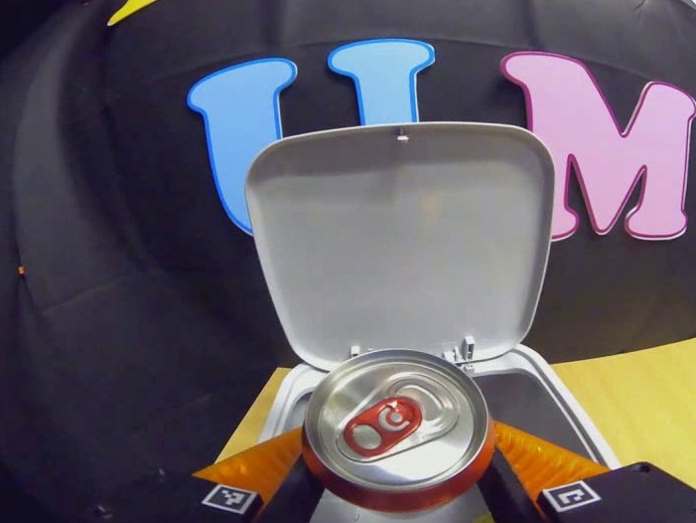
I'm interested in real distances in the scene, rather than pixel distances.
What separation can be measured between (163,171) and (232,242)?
17.6 centimetres

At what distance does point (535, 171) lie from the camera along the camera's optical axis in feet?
0.53

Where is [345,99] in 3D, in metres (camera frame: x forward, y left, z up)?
(0.347, 0.012, 0.225)

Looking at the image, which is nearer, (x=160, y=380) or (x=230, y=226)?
(x=230, y=226)

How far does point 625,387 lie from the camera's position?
388 mm

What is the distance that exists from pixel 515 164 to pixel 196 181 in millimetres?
424

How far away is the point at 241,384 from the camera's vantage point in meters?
0.64

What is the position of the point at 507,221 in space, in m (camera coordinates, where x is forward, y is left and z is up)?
(0.182, -0.100, 0.030)

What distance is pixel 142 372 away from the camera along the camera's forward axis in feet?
1.82

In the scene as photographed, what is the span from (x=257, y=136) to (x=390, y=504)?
0.43m

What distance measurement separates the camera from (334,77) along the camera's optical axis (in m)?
0.33

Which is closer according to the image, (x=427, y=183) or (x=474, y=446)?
(x=474, y=446)

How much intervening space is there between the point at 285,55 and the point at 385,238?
1.097 ft

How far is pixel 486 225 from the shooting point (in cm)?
18.5

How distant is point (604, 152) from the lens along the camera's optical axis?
12.02 inches

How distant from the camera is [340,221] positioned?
190mm

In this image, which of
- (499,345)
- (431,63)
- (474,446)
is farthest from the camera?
(431,63)

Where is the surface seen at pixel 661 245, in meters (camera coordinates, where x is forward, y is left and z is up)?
(0.339, -0.520, 0.041)

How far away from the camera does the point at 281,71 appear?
335 mm

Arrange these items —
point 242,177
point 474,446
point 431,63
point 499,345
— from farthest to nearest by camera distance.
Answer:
point 242,177
point 431,63
point 499,345
point 474,446

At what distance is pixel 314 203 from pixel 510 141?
0.12 m

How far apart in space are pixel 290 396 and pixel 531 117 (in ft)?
1.43
